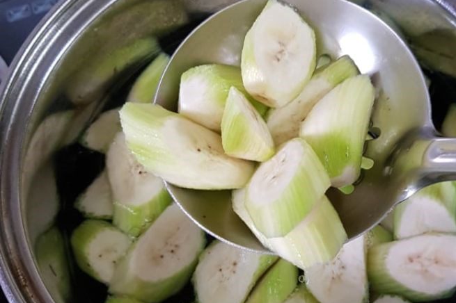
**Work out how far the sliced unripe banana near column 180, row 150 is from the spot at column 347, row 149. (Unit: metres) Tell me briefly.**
Looks like 0.063 meters.

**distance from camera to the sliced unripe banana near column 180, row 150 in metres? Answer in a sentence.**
That's 0.368 meters.

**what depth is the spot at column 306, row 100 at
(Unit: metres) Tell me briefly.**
Somewhere near 0.396 meters.

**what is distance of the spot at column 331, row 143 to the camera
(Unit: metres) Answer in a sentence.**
It's about 0.368 meters away.

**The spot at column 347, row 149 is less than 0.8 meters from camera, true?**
Yes.

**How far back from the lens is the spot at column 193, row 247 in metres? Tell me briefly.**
0.423 meters from the camera.

